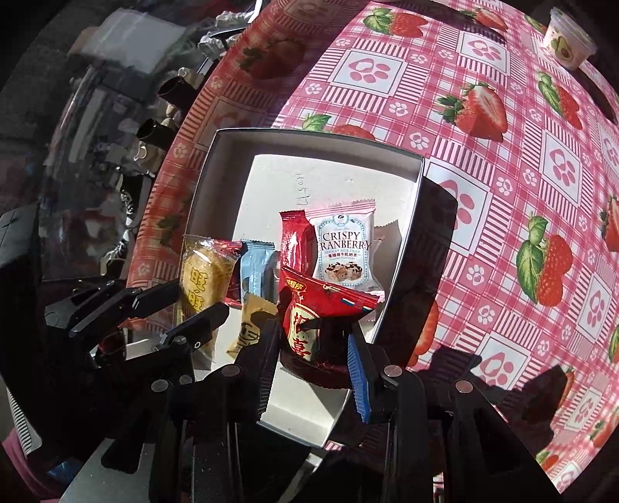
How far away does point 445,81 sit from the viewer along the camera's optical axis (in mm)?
191

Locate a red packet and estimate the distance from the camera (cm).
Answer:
[310, 321], 10.8 cm

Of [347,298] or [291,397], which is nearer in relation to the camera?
[347,298]

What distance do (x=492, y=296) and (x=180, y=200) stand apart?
0.381 m

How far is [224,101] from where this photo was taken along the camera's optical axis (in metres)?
0.247

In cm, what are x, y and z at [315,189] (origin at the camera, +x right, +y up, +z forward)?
(0.5, 7.2, 23.9)

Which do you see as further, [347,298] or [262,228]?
[262,228]

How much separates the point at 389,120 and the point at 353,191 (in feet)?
0.305

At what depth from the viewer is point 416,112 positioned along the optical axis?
20.6cm

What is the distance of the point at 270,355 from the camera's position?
0.090 metres

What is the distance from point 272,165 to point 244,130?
0.052m

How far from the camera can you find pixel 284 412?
25.0cm

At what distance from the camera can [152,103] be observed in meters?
0.804

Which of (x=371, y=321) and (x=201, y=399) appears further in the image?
(x=371, y=321)

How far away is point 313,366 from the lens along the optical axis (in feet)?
0.362

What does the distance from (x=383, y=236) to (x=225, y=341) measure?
0.722 feet

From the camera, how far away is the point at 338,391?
23.2cm

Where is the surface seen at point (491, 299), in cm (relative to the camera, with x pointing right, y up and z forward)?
(18.7, -4.2, 19.1)
